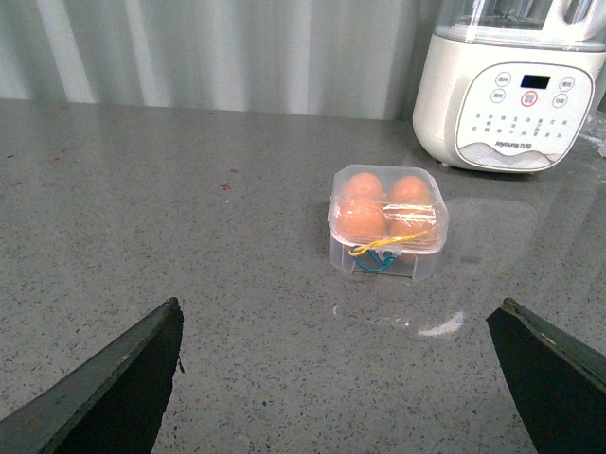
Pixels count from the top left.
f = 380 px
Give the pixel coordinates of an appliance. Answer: (510, 95)
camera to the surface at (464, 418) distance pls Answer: 221 mm
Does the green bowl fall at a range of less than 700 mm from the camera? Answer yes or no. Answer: No green bowl in this image
